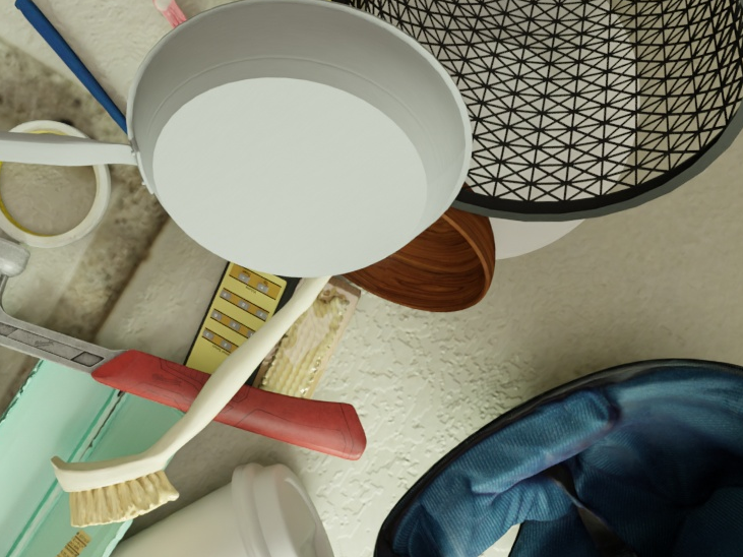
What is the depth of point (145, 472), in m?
0.598
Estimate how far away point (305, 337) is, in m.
0.688
